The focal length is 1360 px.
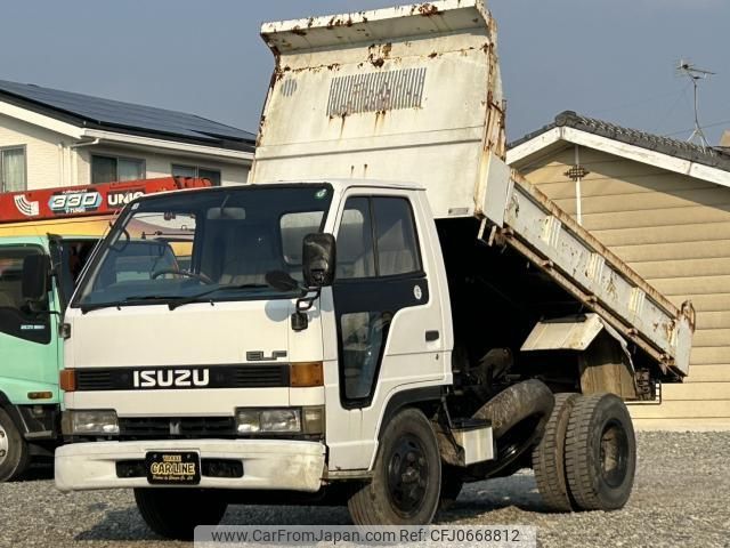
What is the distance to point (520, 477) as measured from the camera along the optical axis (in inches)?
543

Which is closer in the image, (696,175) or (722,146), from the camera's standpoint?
(696,175)

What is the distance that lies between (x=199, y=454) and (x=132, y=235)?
1613mm

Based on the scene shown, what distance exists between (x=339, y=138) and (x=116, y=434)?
9.73 ft

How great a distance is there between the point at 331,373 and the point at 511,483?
5.85 metres

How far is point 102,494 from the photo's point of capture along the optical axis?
1220 centimetres

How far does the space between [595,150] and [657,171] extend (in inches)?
37.6

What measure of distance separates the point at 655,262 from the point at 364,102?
10.5 meters

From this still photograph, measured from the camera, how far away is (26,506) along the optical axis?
37.2ft

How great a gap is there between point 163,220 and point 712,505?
5.06 meters

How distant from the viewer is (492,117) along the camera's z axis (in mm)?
9547

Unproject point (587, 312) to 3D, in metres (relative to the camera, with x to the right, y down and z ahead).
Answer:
(1.73, 0.30, 10.55)

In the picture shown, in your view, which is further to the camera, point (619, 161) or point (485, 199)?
point (619, 161)

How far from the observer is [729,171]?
18.7 metres

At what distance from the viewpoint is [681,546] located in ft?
28.2

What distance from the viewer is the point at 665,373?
11320 mm

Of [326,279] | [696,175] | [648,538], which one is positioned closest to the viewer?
[326,279]

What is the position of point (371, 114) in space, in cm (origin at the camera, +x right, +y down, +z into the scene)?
(5, -117, 997)

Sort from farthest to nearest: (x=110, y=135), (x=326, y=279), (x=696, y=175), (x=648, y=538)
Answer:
(x=110, y=135) > (x=696, y=175) > (x=648, y=538) > (x=326, y=279)

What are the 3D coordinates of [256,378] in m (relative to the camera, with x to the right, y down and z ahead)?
(-0.62, 0.59, 7.71)

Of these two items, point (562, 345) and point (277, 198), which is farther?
point (562, 345)

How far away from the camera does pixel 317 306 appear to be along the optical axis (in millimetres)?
7672

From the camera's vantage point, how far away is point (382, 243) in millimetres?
8555
